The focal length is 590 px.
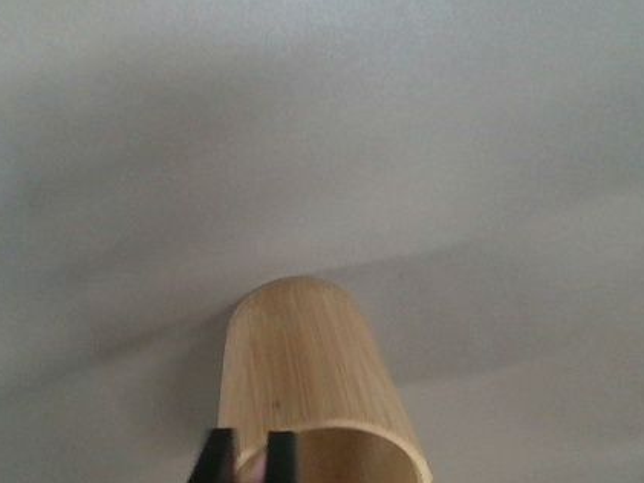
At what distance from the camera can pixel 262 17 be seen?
268mm

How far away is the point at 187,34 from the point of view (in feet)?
0.874

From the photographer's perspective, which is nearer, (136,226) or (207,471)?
(207,471)

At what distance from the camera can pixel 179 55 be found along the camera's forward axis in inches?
10.60

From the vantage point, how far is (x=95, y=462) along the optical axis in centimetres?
34.4

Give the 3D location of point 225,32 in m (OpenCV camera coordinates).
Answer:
(-0.044, -0.095, 0.268)

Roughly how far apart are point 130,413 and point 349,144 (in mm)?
197

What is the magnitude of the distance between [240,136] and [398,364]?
0.518 feet

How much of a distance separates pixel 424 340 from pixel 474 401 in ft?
0.181

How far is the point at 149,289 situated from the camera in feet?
1.013

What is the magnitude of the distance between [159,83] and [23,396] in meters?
0.193

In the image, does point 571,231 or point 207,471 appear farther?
point 571,231

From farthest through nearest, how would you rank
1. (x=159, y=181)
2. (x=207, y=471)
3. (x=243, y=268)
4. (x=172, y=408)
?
(x=172, y=408) → (x=243, y=268) → (x=159, y=181) → (x=207, y=471)

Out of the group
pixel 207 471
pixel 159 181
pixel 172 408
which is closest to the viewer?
pixel 207 471

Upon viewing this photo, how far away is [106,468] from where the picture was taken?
1.138ft

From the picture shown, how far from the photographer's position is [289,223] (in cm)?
30.5

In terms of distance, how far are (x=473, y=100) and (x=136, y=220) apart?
177 mm

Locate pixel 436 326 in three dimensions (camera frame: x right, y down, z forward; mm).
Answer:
(64, 48, 337)

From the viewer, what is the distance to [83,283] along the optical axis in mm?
304

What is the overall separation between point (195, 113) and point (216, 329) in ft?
0.384

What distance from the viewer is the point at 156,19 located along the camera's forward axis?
26.3 centimetres

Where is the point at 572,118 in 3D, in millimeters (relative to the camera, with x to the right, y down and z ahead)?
(125, -62, 302)

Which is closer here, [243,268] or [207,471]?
[207,471]
